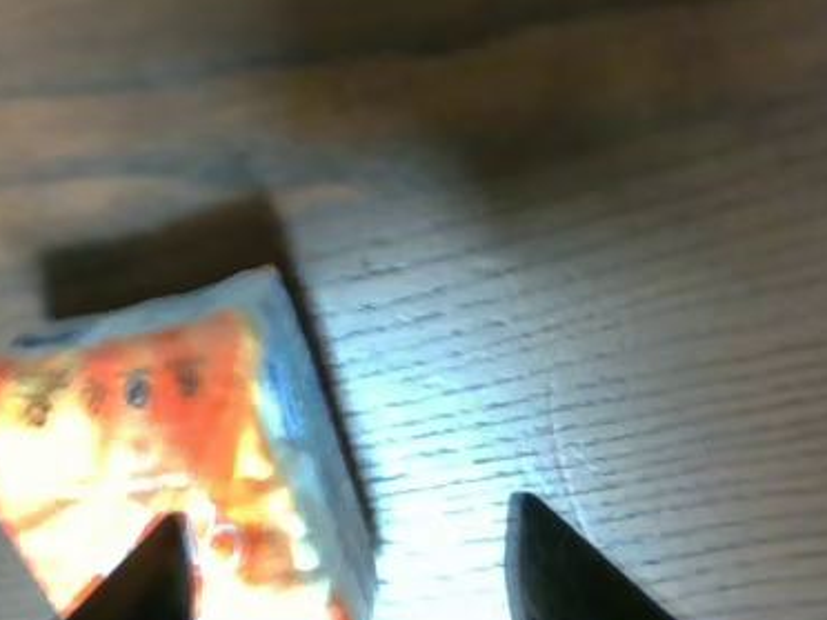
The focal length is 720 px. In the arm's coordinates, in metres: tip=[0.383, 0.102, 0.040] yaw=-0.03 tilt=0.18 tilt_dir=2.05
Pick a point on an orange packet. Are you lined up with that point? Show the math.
Orange packet: at (163, 441)
Going straight down, the gripper lands at: (356, 415)
Error right in the picture ≈ -0.028 m
Error up in the picture ≈ 0.008 m (measured parallel to the ground, though from here the point appears below the landing spot)
Picture right, in the arm's axes = (cos(yaw), sin(yaw)) = (cos(-0.03), sin(-0.03)) = (1.000, -0.030)
Picture up, in the arm's axes = (-sin(yaw), cos(yaw)) = (0.030, 1.000)
Move = error right × picture right + error up × picture up = -0.028 × (1.000, -0.030) + 0.008 × (0.030, 1.000) = (-0.028, 0.009) m
Goal = tip + move = (0.383, 0.102) + (-0.028, 0.009) = (0.355, 0.111) m
Length of the move = √((-0.028)² + 0.009²) = 0.029 m
Lined up (within 0.02 m)? 0.029 ≥ 0.02, so no
